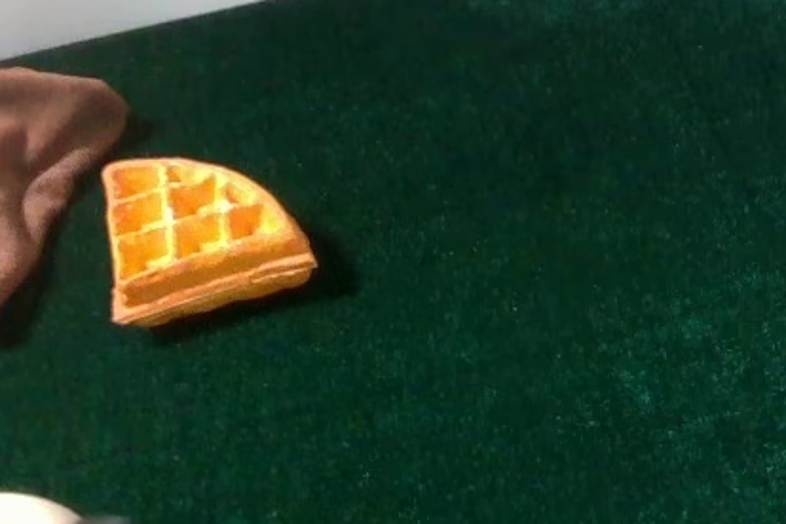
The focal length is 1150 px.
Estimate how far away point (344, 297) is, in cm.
50.4
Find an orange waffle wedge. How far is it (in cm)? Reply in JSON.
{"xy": [196, 236], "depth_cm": 49.3}
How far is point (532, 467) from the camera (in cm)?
43.9
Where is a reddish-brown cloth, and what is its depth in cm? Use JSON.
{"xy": [2, 179], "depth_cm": 54.3}
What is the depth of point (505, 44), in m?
0.604
